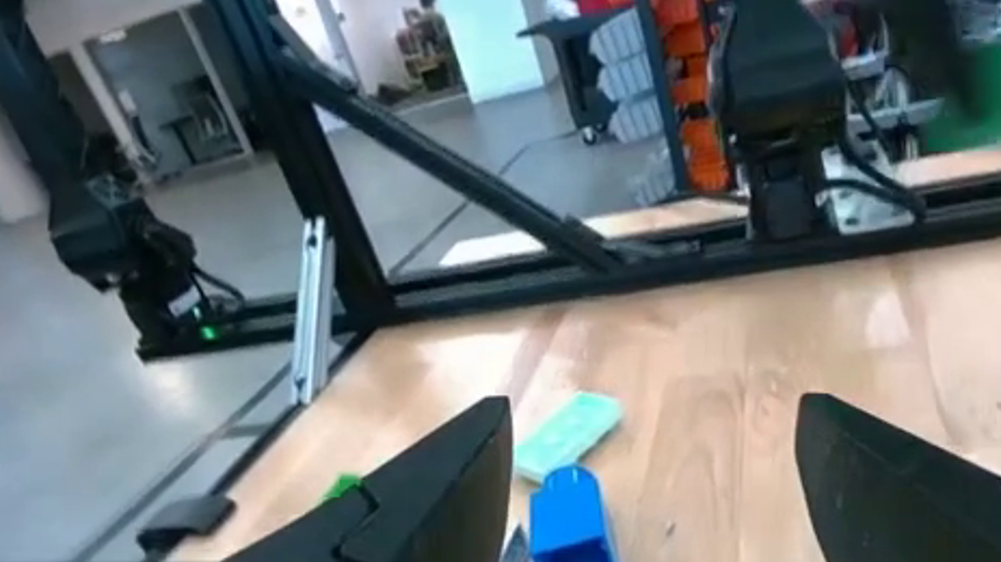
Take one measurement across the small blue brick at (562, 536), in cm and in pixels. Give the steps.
Physical size ≈ 3.3 cm
Endpoints: (530, 545), (608, 525)
Apparent size = √((608 − 530)² + (545 − 525)²) = 81 px
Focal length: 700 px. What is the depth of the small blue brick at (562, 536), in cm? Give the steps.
Depth = focal length × physical size ÷ apparent size = 700 × 3.3 ÷ 81 = 28.5 cm
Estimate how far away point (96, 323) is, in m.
3.703
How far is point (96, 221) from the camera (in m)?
0.616
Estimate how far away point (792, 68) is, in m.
0.447
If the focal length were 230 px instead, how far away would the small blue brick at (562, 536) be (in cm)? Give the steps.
Depth = focal length × physical size ÷ apparent size = 230 × 3.3 ÷ 81 = 9.4 cm
